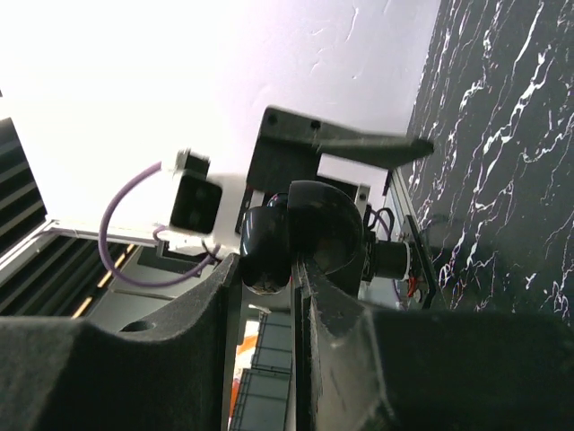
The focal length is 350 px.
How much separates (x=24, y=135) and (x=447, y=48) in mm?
972

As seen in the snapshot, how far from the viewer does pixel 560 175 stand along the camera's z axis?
25.7 centimetres

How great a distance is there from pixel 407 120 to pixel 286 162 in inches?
22.48

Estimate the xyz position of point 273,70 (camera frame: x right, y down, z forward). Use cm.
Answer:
(-2.8, -30.4, 72.1)

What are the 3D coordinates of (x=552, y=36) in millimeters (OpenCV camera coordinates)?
(216, -148, 285)

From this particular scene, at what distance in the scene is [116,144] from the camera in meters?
0.859

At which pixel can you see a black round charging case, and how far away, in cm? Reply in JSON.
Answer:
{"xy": [297, 236], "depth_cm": 13.1}

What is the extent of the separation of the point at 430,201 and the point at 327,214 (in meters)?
0.453

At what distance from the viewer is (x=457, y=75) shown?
480mm

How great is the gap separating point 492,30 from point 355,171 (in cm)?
46.0

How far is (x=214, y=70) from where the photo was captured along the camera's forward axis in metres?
0.734

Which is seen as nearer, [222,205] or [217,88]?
[222,205]

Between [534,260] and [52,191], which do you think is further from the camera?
[52,191]

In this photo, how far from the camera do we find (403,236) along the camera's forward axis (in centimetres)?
64.0

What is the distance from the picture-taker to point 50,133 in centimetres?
86.5

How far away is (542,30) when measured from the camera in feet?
0.987

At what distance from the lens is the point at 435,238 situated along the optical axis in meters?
0.496

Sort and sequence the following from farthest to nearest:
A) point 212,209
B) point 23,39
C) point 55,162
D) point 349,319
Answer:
point 55,162 > point 23,39 > point 212,209 > point 349,319
